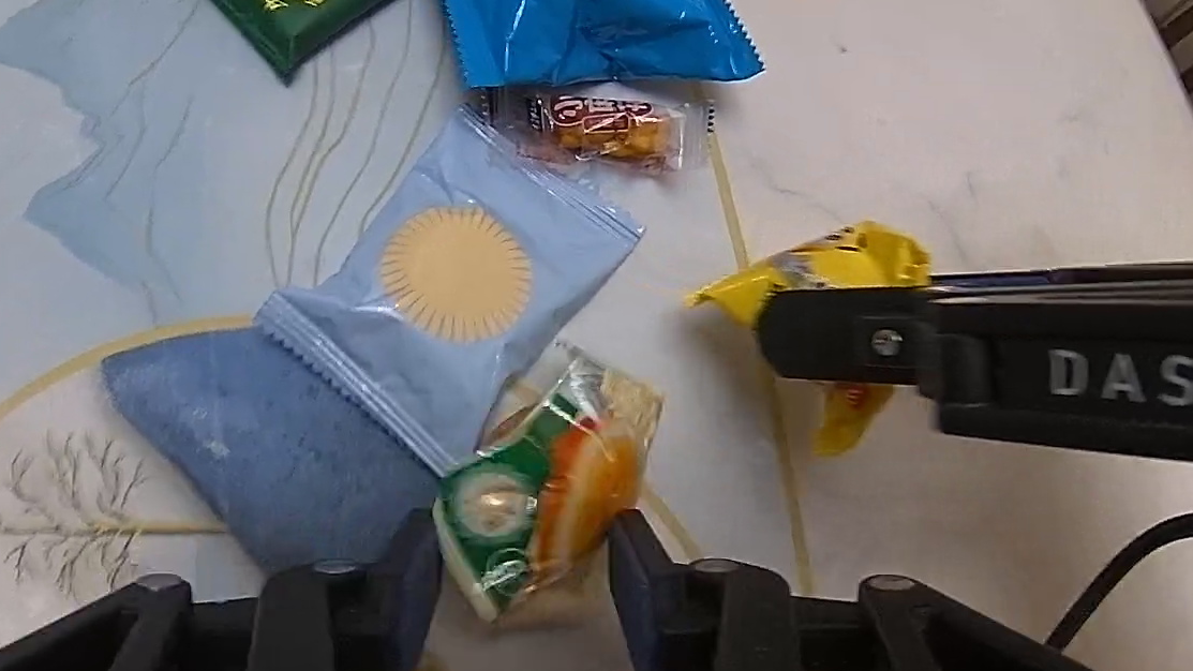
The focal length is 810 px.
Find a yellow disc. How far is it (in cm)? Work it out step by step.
Location: (452, 268)
Edges: (405, 222), (509, 326)
Size in the image = sqrt((509 - 405)^2 + (326 - 222)^2) = 147 px
True size ≈ 3.6 cm
Depth = focal length * true size / size in the image = 810 * 3.6 / 147 = 19.8 cm
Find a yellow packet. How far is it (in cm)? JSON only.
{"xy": [868, 254], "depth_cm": 16.7}
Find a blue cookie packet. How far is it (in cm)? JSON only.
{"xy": [541, 2], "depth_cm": 19.6}
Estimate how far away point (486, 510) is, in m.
0.149
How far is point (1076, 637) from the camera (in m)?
0.212
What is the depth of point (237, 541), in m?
0.180
